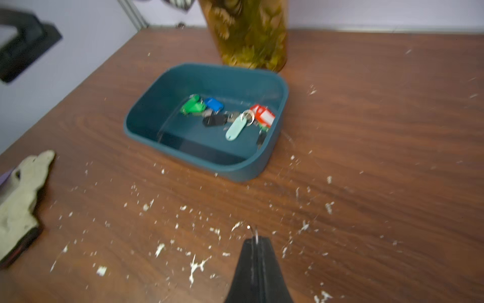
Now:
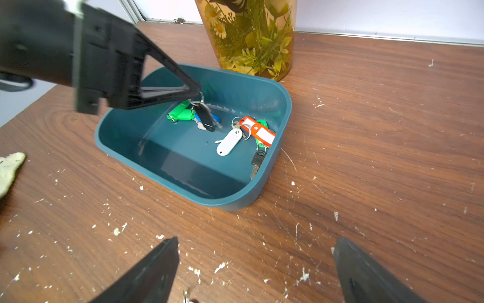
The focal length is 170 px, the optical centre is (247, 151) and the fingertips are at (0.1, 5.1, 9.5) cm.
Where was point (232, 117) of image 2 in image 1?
[236, 108]
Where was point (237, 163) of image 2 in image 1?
[243, 145]
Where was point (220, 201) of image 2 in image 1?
[232, 167]
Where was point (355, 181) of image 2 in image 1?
[344, 151]
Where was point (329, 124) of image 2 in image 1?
[321, 107]
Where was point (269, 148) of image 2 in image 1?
[270, 127]
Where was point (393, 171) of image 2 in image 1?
[375, 141]
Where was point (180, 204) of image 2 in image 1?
[198, 181]
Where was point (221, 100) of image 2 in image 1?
[227, 93]
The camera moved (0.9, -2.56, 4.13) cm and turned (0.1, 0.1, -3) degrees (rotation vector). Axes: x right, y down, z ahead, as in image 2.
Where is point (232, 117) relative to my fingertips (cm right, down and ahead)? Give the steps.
Match in image 1: (236, 108)
Lens distortion: small, but non-square pixels can throw off triangulation
Depth ~ 29.2 cm
Right of the camera ~ -2.7 cm
Down from the camera ~ -5.4 cm
Offset = (right, down, depth) - fingertips = (-2.7, -5.4, 29.2) - (0.1, 5.1, 9.5) = (-2.8, -10.5, 19.7) cm
Between the fingers? no
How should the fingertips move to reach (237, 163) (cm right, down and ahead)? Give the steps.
Match in image 1: (243, 145)
Lens distortion: small, but non-square pixels can throw off triangulation
Depth ~ 24.8 cm
Right of the camera ~ -1.5 cm
Down from the camera ~ 1.6 cm
Offset = (right, down, depth) - fingertips = (-1.5, 1.6, 24.8) - (0.1, 5.1, 9.5) = (-1.6, -3.5, 15.3) cm
Between the fingers? no
